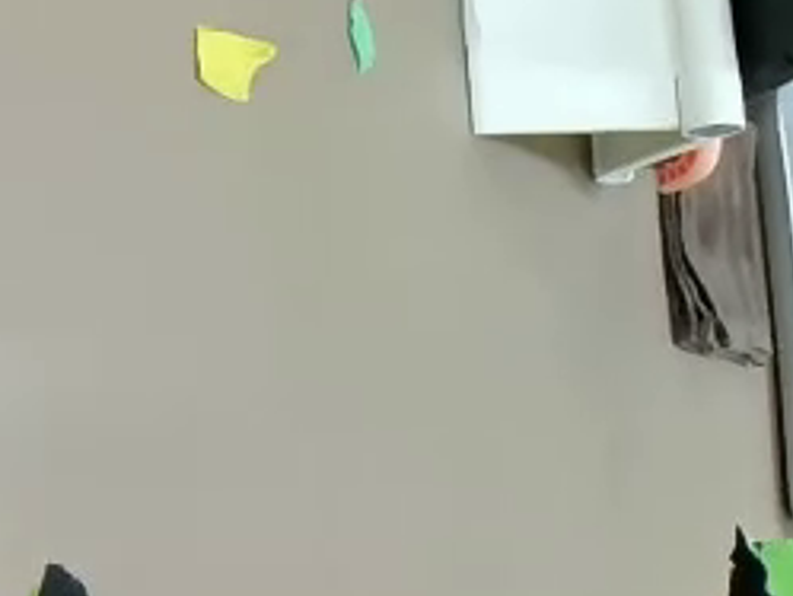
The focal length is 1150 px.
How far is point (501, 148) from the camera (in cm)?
47.1
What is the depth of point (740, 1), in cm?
46.4
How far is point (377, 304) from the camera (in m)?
0.383
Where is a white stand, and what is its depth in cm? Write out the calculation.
Pixel: (597, 1)
Edges: (469, 47), (729, 25)
Span in pixels = sqrt((729 - 469)^2 + (47 - 25)^2) = 261 px
True span ≈ 10.8 cm
Distance = focal length * true span / span in pixels = 1150 * 10.8 / 261 = 47.6 cm
